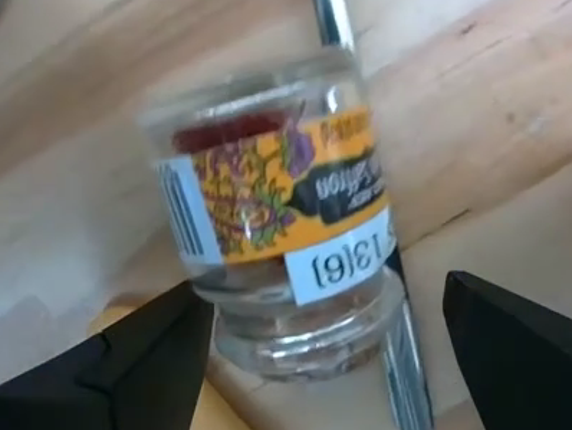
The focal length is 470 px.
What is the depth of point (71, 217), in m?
0.11
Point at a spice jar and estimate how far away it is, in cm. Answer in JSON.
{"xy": [270, 176], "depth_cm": 6.9}
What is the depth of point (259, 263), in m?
0.07
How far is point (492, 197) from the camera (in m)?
0.11
